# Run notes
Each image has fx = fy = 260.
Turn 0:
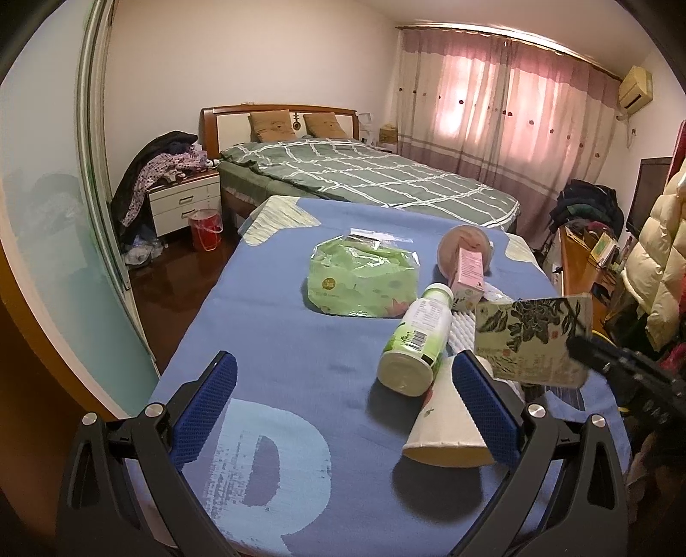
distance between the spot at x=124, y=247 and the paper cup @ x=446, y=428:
216.8cm
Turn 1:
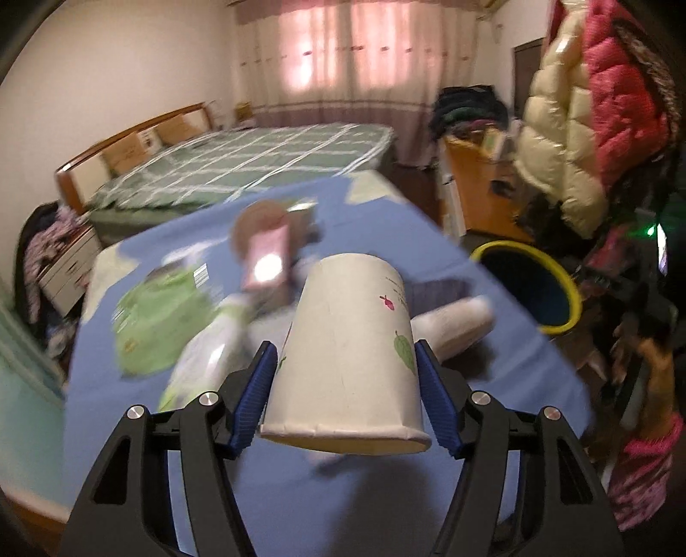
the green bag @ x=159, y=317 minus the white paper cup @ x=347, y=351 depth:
15.9cm
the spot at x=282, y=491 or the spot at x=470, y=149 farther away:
The spot at x=470, y=149
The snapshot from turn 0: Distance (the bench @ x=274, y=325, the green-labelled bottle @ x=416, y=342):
15.5cm
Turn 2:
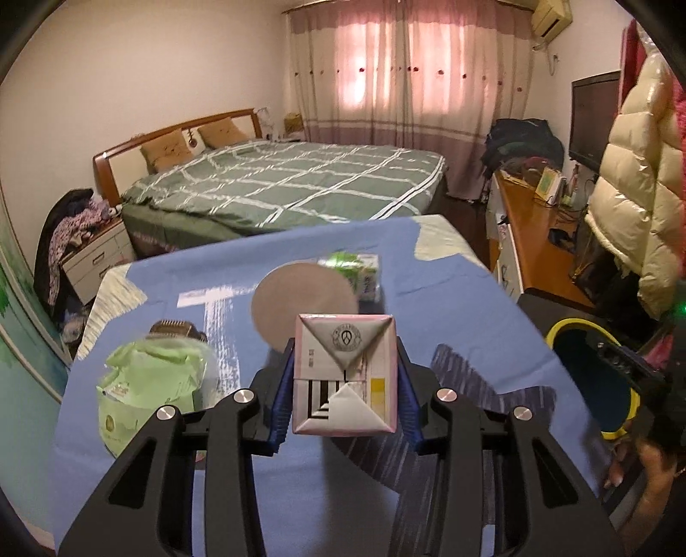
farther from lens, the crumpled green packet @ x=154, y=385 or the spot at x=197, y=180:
The spot at x=197, y=180
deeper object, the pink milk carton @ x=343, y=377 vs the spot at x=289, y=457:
The spot at x=289, y=457
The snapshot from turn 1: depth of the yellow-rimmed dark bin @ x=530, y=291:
46.4cm
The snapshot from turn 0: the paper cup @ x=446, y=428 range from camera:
15.8cm
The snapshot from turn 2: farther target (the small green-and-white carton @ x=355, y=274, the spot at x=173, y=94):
The spot at x=173, y=94
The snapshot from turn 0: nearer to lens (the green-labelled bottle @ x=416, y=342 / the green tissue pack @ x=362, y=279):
The green-labelled bottle
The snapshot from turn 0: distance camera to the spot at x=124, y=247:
147.2cm
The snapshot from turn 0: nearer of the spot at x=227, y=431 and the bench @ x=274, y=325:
The spot at x=227, y=431
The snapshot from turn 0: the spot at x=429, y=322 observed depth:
23.7cm
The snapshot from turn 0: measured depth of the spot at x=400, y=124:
310.4cm
